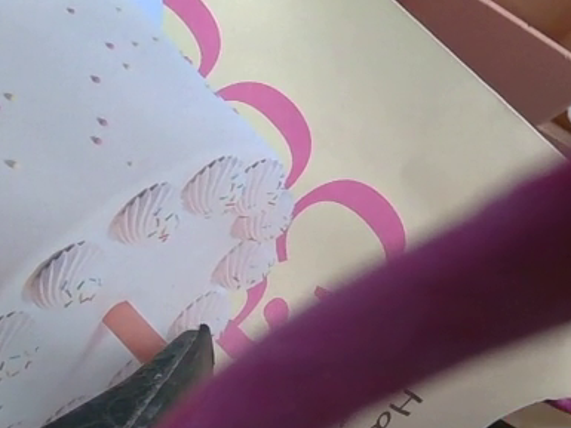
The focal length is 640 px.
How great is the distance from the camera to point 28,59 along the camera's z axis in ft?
0.441

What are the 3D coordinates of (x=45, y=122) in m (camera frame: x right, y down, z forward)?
(-0.048, -0.018, 0.131)

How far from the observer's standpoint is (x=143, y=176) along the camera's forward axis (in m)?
0.131

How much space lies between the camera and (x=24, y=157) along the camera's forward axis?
12.8 centimetres

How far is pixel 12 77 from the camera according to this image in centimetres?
13.2

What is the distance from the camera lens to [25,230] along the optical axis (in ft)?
0.403

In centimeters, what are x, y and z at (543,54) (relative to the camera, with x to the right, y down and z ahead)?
(9.6, -5.9, 24.2)

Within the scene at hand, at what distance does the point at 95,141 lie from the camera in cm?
13.2

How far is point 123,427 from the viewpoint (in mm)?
90

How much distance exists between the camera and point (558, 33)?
0.298m

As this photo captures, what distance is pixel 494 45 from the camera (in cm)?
25.1
